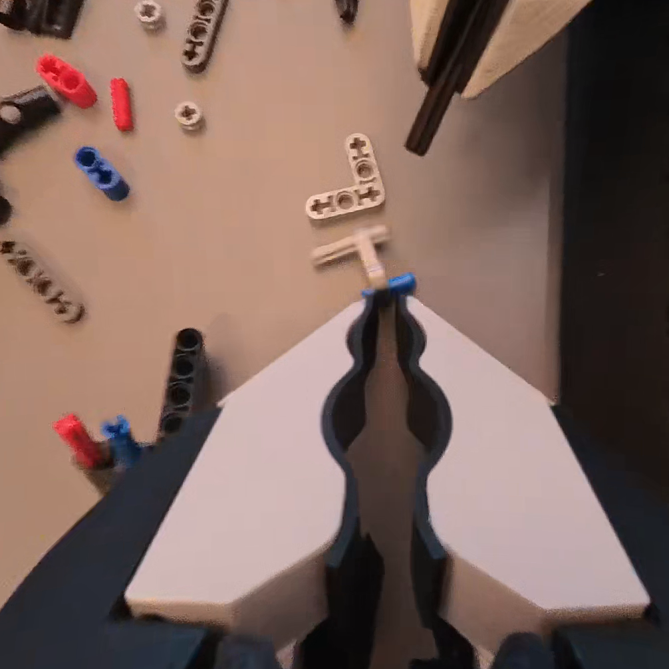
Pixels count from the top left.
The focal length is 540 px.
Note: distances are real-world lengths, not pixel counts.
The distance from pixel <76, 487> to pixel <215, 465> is 9 centimetres.
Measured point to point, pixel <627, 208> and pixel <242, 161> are 11 centimetres apart.
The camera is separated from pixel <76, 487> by 15 centimetres.
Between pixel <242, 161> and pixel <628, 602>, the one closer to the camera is pixel <628, 602>.
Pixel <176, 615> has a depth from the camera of 6 centimetres.
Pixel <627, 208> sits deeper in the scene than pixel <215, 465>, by 5 centimetres.
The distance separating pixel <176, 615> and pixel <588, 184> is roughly 14 centimetres.
